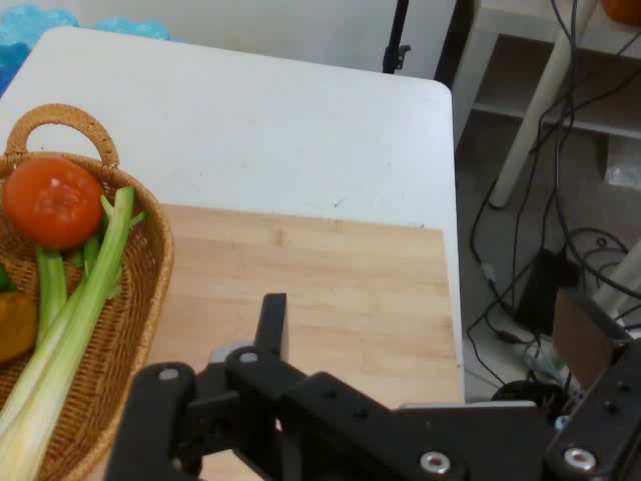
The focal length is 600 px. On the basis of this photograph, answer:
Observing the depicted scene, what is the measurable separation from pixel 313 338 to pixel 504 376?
2.528 feet

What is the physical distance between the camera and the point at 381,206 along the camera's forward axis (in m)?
0.745

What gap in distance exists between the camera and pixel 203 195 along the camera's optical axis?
72.9 cm

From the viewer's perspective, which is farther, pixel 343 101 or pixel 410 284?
pixel 343 101

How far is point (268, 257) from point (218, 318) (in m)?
0.091

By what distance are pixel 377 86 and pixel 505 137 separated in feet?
3.161

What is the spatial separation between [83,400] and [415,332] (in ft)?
1.041

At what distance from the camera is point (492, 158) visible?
1.691 m

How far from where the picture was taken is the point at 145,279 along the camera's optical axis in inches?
23.84

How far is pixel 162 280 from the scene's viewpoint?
532 millimetres

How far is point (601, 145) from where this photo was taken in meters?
1.723

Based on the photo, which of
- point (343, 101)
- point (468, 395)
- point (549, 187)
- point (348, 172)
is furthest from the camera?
point (549, 187)

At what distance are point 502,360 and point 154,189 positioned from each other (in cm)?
84.9

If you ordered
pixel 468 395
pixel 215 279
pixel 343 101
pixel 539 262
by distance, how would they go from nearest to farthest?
pixel 215 279
pixel 343 101
pixel 468 395
pixel 539 262

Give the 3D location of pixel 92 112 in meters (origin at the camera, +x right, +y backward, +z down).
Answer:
(-0.302, -0.807, -0.168)

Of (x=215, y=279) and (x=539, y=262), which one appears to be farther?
(x=539, y=262)

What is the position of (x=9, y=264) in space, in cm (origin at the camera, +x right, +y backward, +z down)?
(-31.2, -61.2, 2.4)

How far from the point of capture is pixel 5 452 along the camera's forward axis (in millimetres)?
441

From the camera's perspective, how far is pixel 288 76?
894 mm

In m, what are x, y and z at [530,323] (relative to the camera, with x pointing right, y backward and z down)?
(0.447, -1.305, 0.179)

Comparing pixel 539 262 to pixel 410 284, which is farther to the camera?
pixel 539 262

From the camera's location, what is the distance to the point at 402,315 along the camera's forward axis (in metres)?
0.628

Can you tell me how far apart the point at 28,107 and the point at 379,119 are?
468mm
